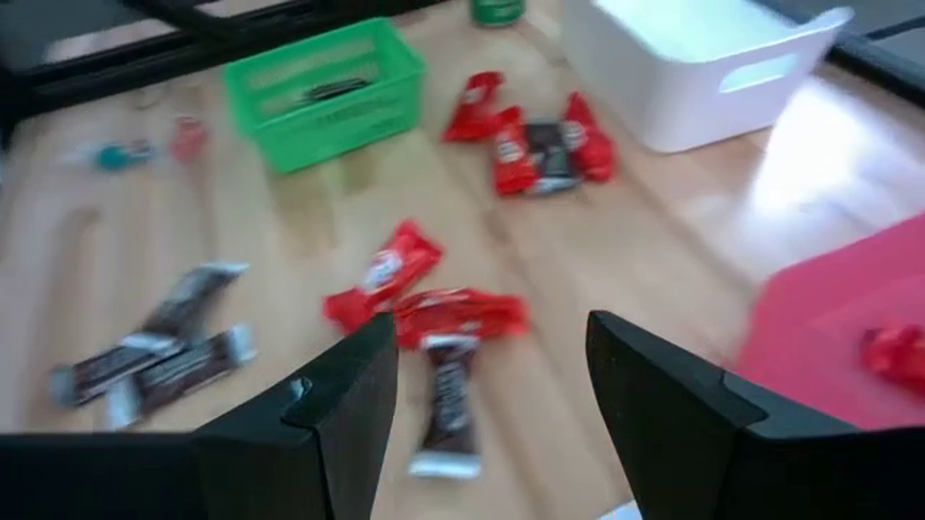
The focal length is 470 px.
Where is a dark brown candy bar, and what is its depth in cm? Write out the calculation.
Position in the image: (448, 460)
Opposite edges: (445, 335), (445, 477)
Size in pixels = 477 - 335 = 142 px
Physical size ≈ 7.3 cm
Distance = focal length × physical size / size in pixels = 470 × 7.3 / 142 = 24.2 cm
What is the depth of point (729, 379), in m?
0.07
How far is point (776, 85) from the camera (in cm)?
32.7
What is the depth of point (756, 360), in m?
0.25
